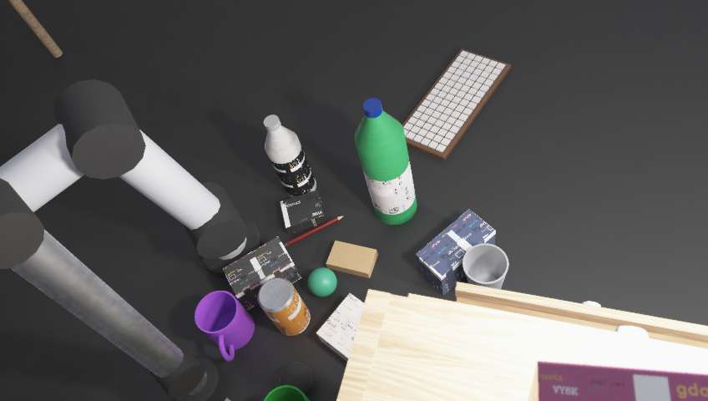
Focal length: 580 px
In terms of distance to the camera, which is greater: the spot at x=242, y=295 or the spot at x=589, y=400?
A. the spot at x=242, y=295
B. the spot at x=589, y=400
A. the spot at x=242, y=295

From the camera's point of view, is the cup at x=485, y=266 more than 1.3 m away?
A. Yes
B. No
B. No

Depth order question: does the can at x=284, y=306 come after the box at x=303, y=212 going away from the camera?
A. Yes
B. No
B. No

